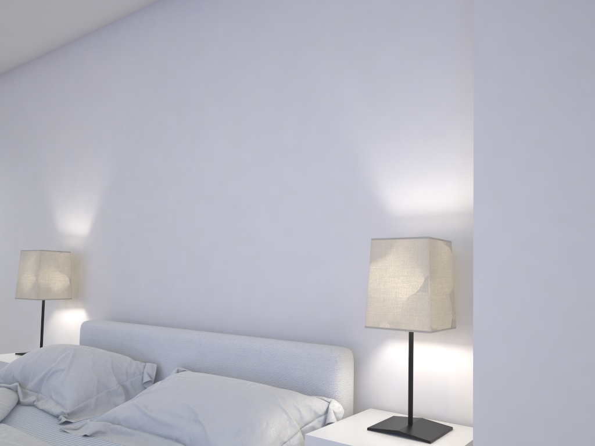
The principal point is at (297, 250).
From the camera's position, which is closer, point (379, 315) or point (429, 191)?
point (379, 315)

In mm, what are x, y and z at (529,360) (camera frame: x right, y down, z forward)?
(569, 269, 1262)

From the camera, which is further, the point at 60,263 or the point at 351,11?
the point at 60,263

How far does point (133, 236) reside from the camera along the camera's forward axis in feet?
8.92

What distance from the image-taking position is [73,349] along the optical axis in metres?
2.28

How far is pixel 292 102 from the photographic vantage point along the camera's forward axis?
2.13 metres

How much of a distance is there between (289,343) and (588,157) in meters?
1.14

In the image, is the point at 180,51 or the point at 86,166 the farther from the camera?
the point at 86,166

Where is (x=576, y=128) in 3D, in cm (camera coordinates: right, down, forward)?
(67, -29, 123)

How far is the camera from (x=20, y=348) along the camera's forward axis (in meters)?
3.37

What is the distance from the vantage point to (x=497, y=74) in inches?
53.0

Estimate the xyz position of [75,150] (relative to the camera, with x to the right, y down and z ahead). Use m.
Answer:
(-1.34, -0.61, 3.10)

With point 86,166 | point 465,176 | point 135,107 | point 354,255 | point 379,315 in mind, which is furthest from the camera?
point 86,166

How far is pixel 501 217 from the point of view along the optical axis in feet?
4.33

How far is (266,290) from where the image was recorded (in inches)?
85.0

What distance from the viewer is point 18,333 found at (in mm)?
3398

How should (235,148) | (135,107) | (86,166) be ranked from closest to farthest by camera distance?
(235,148) < (135,107) < (86,166)

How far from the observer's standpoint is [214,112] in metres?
2.41

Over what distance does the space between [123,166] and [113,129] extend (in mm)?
247

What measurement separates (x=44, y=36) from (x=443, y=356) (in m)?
2.99

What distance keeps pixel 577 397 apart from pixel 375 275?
0.61 metres

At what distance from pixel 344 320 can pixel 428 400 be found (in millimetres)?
409

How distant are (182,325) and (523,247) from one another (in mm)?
1655
